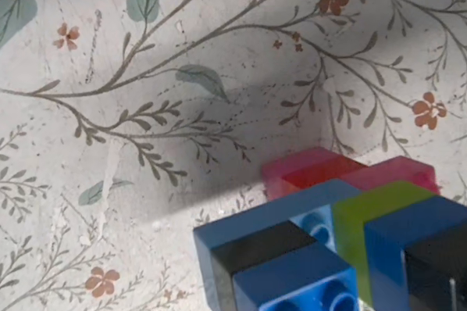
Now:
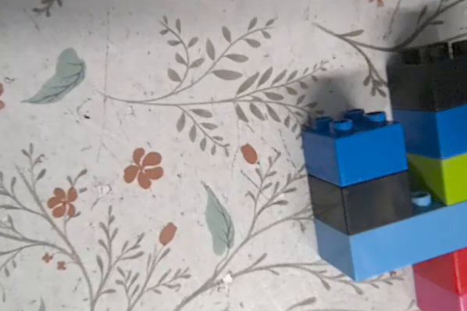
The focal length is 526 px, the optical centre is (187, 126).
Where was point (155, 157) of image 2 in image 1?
out of view
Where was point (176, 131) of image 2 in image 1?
out of view
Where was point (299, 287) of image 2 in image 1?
out of view
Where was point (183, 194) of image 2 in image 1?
out of view
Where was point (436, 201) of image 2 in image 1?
moved
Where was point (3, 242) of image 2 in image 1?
out of view
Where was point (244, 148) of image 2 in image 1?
out of view
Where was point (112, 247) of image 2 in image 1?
out of view
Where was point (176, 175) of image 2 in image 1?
out of view
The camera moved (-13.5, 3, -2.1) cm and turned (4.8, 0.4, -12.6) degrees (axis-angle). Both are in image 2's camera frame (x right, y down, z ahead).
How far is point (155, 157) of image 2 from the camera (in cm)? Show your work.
Same point in image 1: out of view, so can't triangulate
Depth by eye ~ 22.6 cm
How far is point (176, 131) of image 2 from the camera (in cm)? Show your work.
Same point in image 1: out of view, so can't triangulate
Depth by eye ~ 22.7 cm
